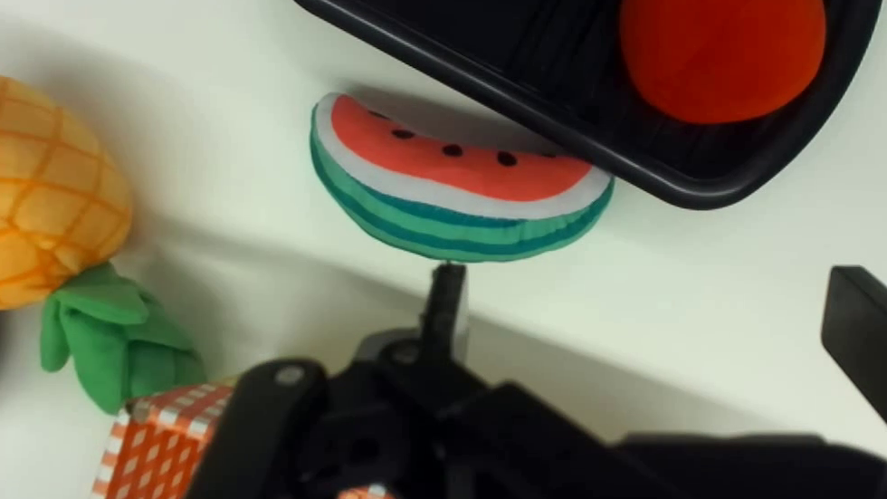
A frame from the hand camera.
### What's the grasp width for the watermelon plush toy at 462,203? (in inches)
Around 1.8 inches.

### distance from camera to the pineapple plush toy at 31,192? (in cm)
Around 24.3 centimetres.

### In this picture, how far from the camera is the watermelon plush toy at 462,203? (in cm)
Around 25.2 centimetres.

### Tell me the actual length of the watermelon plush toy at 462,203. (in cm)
Around 11.7 centimetres.

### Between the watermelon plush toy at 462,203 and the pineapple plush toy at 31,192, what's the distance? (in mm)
Around 157 millimetres.

